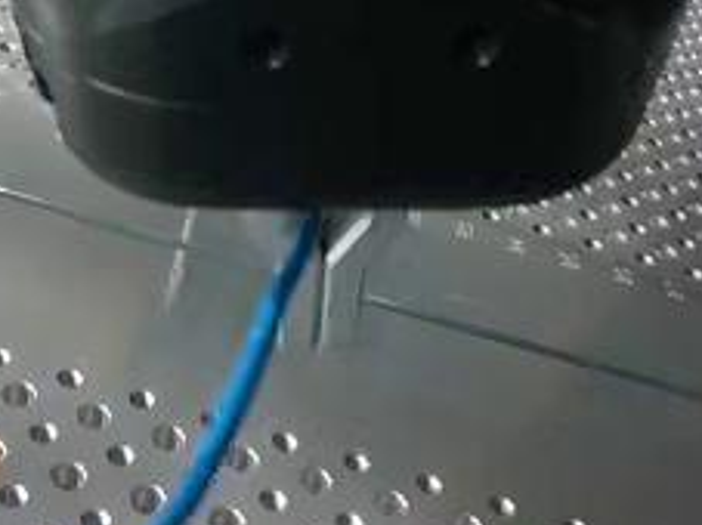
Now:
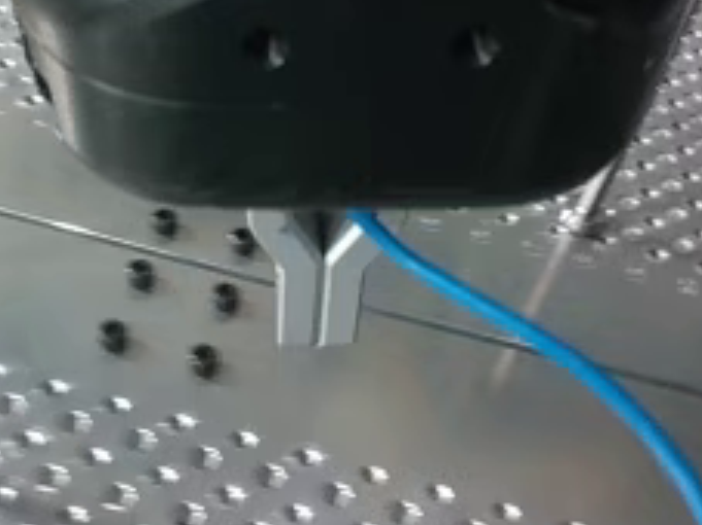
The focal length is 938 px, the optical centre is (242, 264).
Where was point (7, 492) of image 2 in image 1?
out of view
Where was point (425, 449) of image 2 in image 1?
out of view
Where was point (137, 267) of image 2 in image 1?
out of view
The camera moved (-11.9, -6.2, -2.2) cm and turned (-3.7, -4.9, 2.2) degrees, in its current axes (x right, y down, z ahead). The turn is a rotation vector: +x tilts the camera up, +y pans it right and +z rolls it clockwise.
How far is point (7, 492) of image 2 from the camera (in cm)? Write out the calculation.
Match in image 1: out of view, so can't triangulate
Estimated depth ≈ 26.2 cm
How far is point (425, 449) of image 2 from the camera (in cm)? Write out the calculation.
Match in image 1: out of view, so can't triangulate
Estimated depth ≈ 29.0 cm
